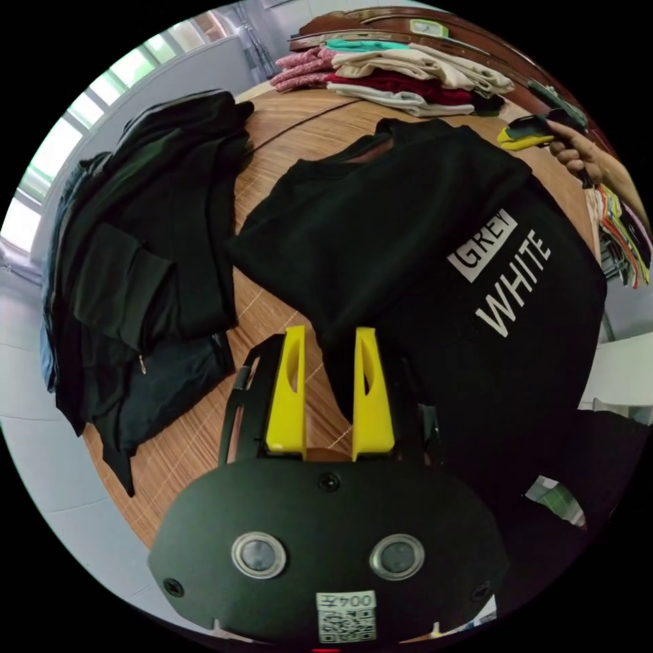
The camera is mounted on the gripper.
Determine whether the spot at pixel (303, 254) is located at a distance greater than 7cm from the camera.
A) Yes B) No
A)

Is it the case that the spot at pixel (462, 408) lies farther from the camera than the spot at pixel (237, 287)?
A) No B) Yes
A)

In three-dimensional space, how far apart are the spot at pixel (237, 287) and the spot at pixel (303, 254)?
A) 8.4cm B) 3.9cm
A)

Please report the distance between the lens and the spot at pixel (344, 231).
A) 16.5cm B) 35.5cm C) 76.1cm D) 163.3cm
A)

